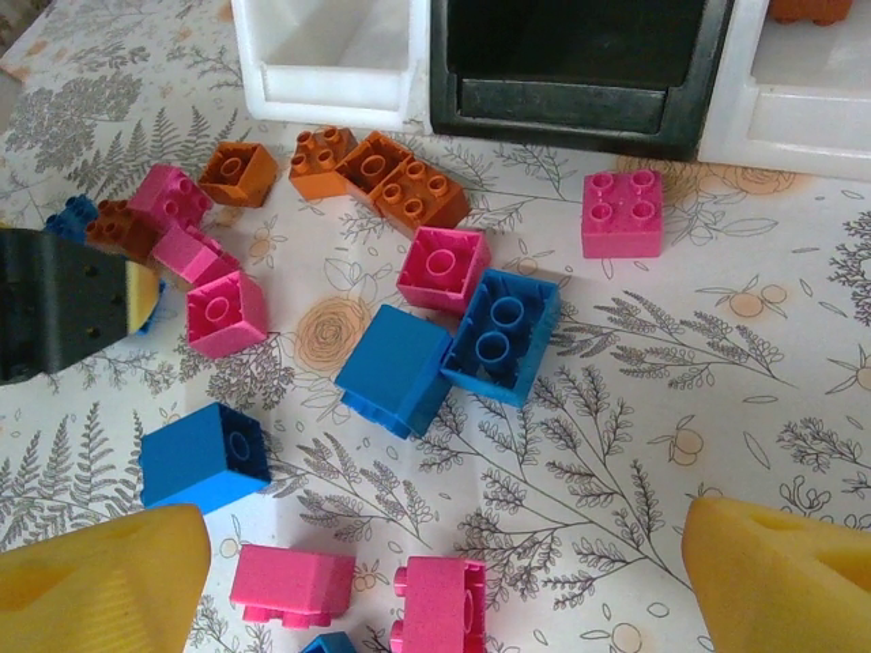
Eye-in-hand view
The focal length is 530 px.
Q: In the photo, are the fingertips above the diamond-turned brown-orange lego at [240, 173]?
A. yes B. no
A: B
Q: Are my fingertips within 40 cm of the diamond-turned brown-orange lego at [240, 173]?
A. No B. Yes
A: B
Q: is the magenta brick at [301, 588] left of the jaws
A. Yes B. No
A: A
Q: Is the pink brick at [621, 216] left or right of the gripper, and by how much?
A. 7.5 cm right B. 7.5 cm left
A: A
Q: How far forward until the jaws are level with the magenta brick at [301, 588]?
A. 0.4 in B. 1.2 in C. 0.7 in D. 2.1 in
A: D
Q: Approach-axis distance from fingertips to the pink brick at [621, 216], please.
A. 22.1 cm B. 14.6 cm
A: B
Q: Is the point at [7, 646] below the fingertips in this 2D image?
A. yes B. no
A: A
